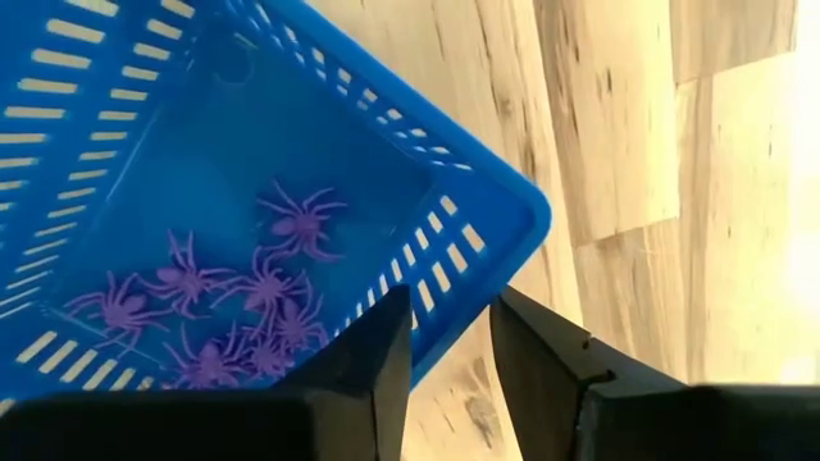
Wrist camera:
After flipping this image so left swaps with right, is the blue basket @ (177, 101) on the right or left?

Right

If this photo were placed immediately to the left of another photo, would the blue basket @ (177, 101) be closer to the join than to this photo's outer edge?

No

